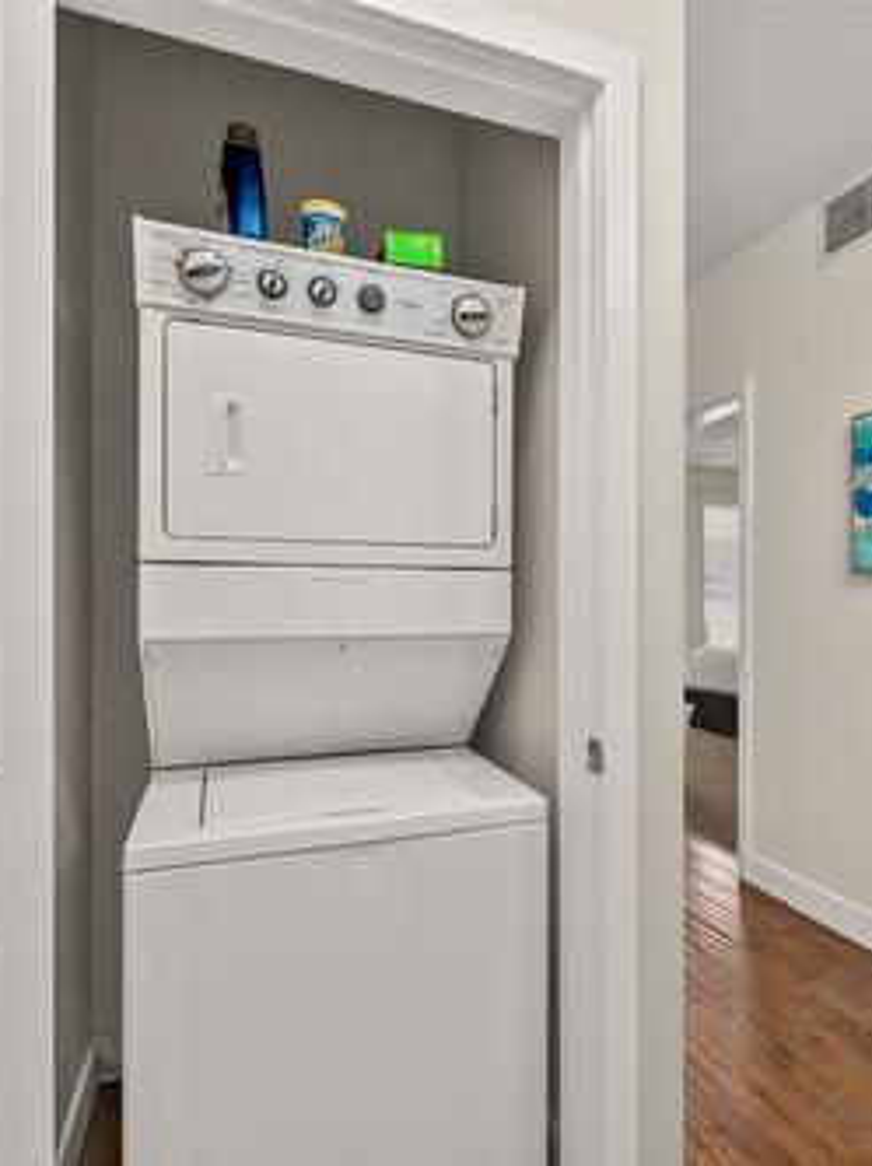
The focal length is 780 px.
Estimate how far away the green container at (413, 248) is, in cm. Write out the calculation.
Opposite edges: (381, 245), (446, 253)
True span: about 12.9 cm
Apparent span = sqrt((446 - 381)^2 + (253 - 245)^2) = 65 px
Depth = focal length * true span / apparent span = 780 * 12.9 / 65 = 154.8 cm
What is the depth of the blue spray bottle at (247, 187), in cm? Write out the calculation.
Opposite edges: (237, 121), (248, 238)
True span: about 22.5 cm
Apparent span = sqrt((248 - 237)^2 + (238 - 121)^2) = 118 px
Depth = focal length * true span / apparent span = 780 * 22.5 / 118 = 148.7 cm
